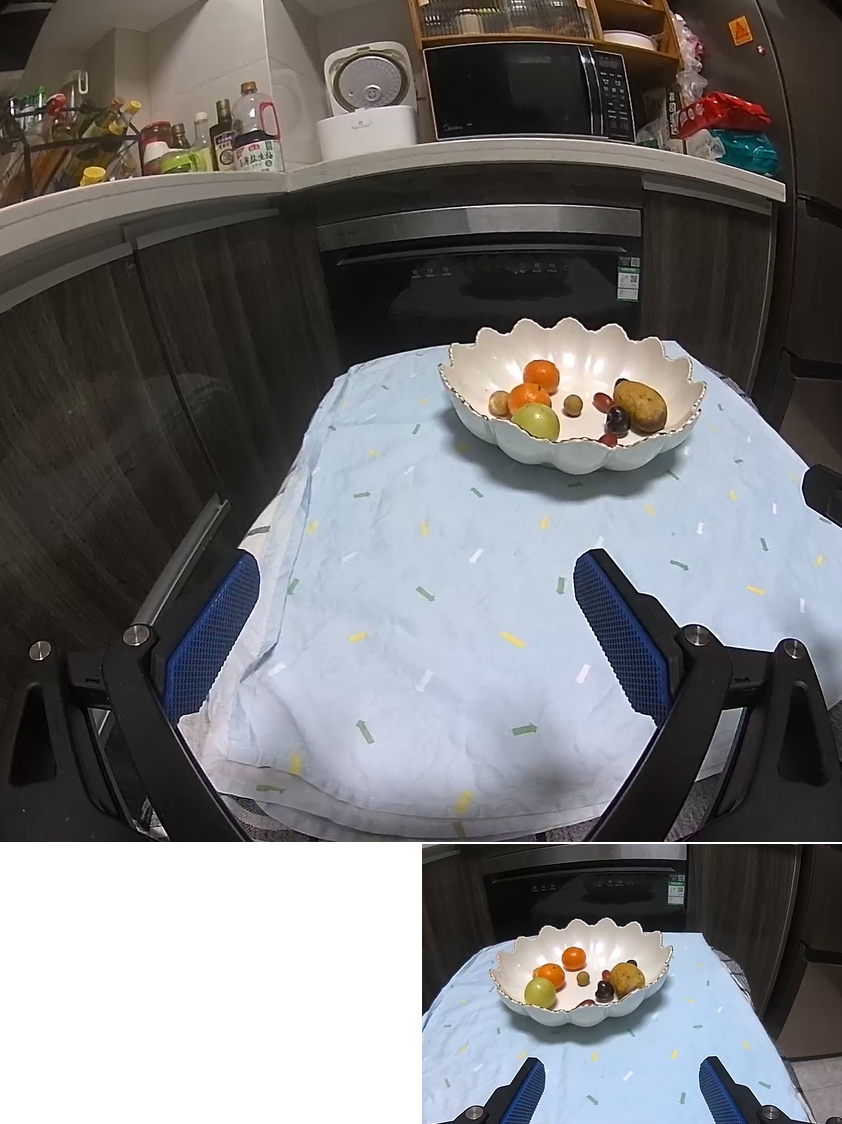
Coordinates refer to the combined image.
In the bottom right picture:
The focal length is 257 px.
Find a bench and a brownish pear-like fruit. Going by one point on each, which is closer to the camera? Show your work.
Bench: pixel (618, 1121), depth ≈ 22.7 cm
Brownish pear-like fruit: pixel (627, 977), depth ≈ 37.0 cm
Depths: 22.7 < 37.0
Closer to the camera: bench
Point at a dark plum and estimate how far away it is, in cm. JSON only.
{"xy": [605, 991], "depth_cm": 37.2}
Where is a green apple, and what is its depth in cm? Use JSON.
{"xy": [539, 993], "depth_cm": 34.6}
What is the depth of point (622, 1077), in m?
0.274
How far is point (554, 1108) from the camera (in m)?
0.240
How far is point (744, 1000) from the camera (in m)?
0.364
